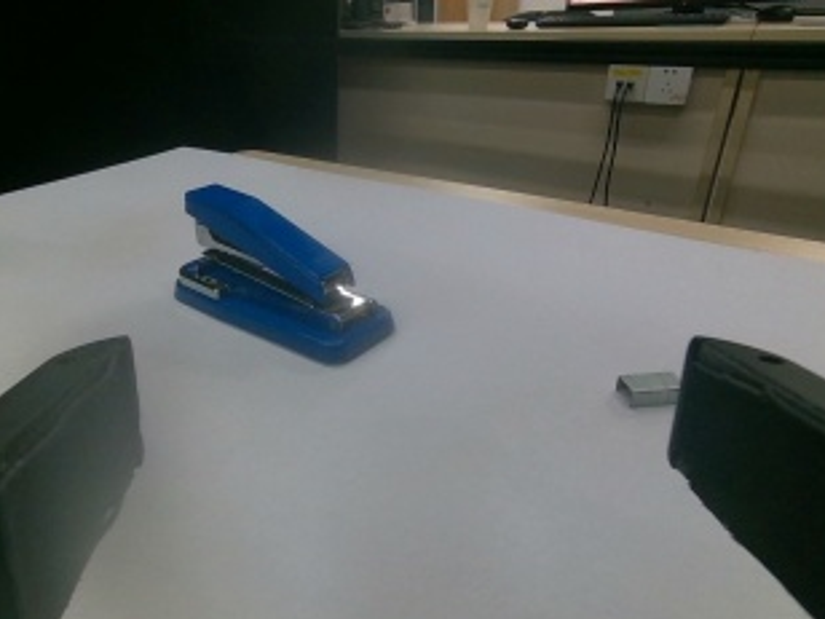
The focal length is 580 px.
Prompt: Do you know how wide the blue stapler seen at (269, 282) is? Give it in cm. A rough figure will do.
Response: approximately 6 cm

